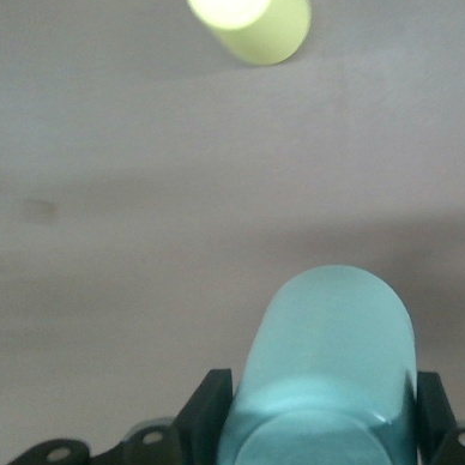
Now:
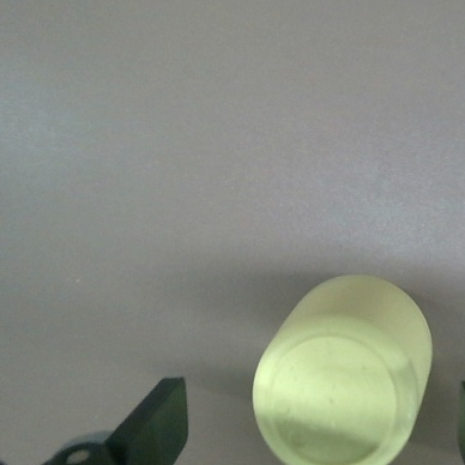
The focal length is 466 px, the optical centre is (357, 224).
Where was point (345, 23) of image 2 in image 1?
out of view
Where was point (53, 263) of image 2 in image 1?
[55, 38]
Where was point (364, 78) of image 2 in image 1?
out of view
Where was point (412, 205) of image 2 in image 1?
out of view
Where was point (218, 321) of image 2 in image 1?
[172, 33]
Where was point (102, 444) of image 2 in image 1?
on the gripper
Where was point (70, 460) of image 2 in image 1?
on the gripper
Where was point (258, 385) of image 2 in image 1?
out of view
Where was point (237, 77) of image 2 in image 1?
out of view
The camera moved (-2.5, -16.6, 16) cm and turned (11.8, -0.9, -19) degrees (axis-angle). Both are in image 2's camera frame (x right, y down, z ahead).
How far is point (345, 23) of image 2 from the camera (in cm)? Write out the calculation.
Same point in image 1: out of view, so can't triangulate
Estimated depth ≈ 24.3 cm
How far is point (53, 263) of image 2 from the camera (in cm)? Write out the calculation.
Same point in image 1: (55, 38)
Lens distortion: small
Corrected for the turn = (55, 38) rotated by (-11.8, 0.9, 19) degrees = (143, 64)
Parallax in y = 64 − 263 = -199 px
Pixels from centre = 64 − 224 = -160 px
Depth = (focal length × move down − pixels from centre × move ahead) / parallax = (466 × (-16.6) − (-160) × 16) / (-199) = (-7735.6 − (-2560)) / (-199) = -5175.6 / (-199) = 26.0 cm
